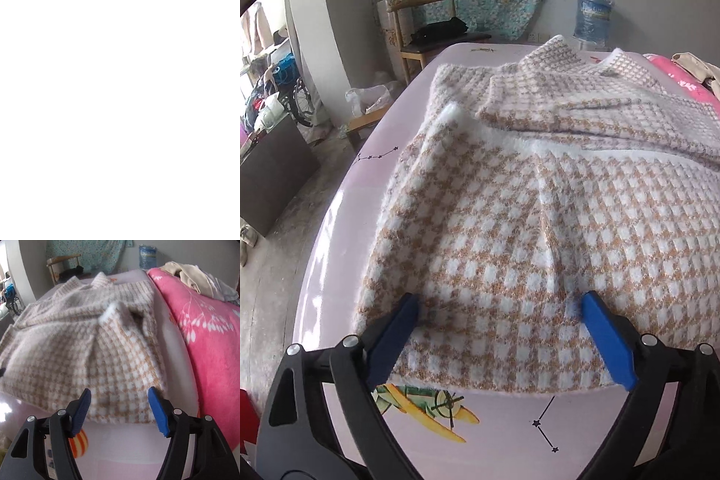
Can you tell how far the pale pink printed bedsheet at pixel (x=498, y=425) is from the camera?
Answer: 9.9 cm
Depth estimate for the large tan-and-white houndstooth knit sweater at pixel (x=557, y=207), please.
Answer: 13.2 cm
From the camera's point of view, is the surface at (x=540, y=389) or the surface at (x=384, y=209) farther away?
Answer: the surface at (x=384, y=209)
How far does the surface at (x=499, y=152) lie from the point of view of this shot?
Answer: 15.8 cm
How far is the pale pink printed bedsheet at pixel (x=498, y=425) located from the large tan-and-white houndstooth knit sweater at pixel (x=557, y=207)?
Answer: 13.7 cm
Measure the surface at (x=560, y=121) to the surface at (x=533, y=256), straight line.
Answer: 12.2 cm
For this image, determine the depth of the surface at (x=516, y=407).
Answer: 10.2 cm
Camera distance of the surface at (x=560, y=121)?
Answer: 16.3 cm
